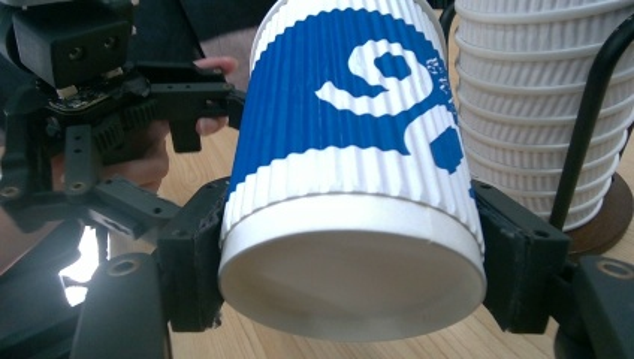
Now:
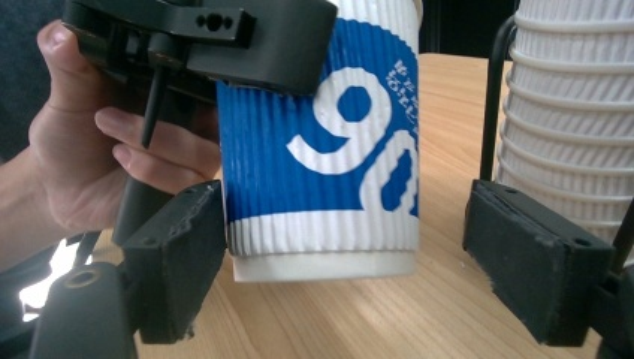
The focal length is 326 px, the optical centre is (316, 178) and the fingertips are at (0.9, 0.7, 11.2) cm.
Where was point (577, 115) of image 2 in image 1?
[509, 99]
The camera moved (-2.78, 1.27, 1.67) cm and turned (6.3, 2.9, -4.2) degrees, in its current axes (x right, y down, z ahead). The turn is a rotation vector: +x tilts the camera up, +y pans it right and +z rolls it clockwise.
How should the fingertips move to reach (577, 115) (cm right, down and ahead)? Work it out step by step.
Match in image 1: (509, 99)
Lens distortion: small
Without the rotation = (509, 99) rotated by (-6.3, -2.9, 4.2) degrees = (488, 151)
Parallax in x = 488 - 577 = -89 px
Pixels from centre = 488 - 316 = 172 px
Depth = (focal length × move right - pixels from centre × move ahead) / parallax = (326 × (-2.78) - 172 × 1.67) / (-89) = (-906.28 - 287.24) / (-89) = -1193.52 / (-89) = 13.4 cm
Right of the camera ≈ 10.9 cm
Down from the camera ≈ -2.6 cm
Offset = (right, down, depth) - fingertips = (10.9, -2.6, 13.4) - (0.9, 0.7, 11.2) = (10.0, -3.3, 2.2) cm
Is that point where the fingertips would close? no
